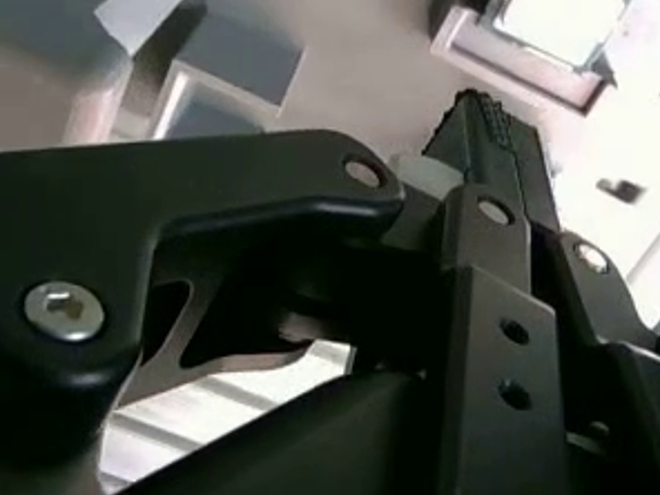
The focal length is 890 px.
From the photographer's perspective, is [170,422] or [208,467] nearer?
[208,467]

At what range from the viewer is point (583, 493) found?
8.7cm

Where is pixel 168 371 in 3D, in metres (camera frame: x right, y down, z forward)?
(-0.019, 0.014, 0.106)

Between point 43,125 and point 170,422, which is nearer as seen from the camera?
point 43,125

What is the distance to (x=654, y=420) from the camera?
8.9 cm

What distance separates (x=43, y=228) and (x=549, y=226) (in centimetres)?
7.5

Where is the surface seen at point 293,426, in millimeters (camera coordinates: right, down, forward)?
(-3, 16, 81)

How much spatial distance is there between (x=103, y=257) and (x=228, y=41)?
7.72 inches

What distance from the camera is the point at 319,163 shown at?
113mm

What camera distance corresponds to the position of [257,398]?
15.23 inches

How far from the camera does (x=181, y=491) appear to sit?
0.232ft

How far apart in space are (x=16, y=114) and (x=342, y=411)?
0.09 m

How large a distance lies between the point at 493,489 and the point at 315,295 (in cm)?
4.5

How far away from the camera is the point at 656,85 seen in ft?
0.90

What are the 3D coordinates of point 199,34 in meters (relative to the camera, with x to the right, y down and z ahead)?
(-0.039, -0.064, 0.266)

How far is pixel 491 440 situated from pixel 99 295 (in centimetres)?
3.7

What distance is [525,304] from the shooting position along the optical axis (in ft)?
0.33

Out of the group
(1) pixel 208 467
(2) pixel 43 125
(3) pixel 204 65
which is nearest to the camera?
(1) pixel 208 467

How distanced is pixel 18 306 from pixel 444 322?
0.139ft

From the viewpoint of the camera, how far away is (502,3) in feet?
0.83

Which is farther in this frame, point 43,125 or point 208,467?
point 43,125

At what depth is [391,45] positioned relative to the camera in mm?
279

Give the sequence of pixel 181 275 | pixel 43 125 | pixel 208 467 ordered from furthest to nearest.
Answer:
pixel 43 125 → pixel 181 275 → pixel 208 467
